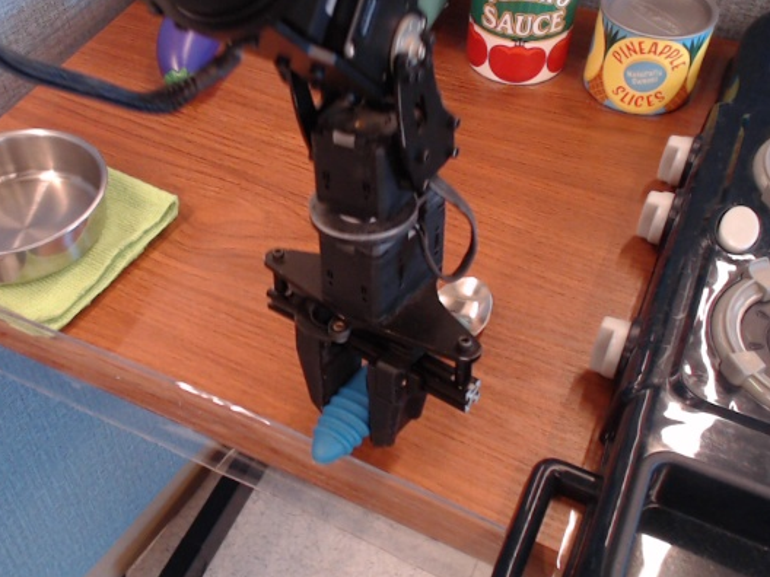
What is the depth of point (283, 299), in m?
0.377
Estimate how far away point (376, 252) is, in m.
0.313
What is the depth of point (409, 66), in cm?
26.7
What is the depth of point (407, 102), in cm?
27.4
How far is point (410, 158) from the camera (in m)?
0.289
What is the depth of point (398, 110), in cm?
27.5
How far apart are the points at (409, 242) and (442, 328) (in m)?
0.034
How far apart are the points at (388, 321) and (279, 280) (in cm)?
6.2
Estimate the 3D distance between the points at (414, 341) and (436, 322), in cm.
1.2
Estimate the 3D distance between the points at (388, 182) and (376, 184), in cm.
0.5
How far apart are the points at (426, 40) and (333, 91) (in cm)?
5.1
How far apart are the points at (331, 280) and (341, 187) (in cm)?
4.6
